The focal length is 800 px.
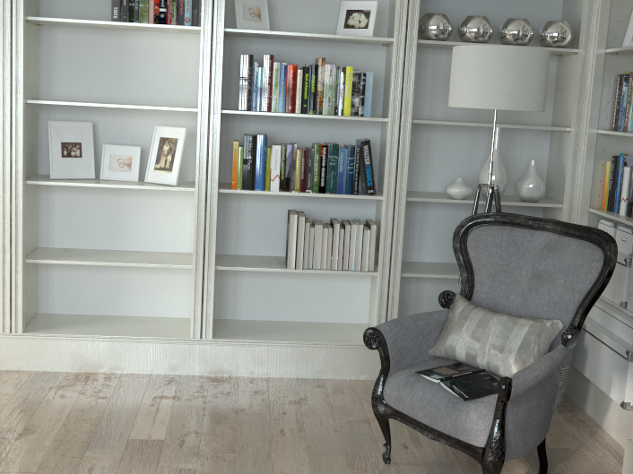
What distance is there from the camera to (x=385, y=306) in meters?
4.22

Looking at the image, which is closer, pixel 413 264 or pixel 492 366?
pixel 492 366

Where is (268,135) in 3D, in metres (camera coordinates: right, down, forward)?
(-0.27, -0.56, 4.39)

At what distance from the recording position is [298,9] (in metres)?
4.28

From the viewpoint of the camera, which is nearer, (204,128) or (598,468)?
(598,468)

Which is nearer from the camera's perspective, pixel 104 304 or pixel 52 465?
pixel 52 465

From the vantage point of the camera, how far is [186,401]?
384 cm

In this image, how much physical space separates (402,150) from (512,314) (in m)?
1.14

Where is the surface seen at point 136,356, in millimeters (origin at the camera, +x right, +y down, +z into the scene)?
(-936, 620, 4152)

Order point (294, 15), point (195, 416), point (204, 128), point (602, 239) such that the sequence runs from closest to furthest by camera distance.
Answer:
point (602, 239) → point (195, 416) → point (204, 128) → point (294, 15)

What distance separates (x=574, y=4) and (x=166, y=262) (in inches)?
102

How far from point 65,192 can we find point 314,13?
168 cm

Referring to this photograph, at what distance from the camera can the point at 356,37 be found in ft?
13.2

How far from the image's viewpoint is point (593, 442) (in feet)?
12.0

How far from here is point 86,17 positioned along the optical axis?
165 inches

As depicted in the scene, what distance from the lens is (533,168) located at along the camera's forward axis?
167 inches

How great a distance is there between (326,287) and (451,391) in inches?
65.0

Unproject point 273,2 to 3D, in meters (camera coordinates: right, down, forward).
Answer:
(-0.23, -1.27, 4.27)

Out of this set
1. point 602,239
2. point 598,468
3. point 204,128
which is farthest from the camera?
point 204,128

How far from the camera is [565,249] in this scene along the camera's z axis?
3213 millimetres

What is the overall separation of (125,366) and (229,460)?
113 centimetres

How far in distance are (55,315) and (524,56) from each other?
112 inches

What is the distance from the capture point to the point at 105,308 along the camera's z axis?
4.49 metres
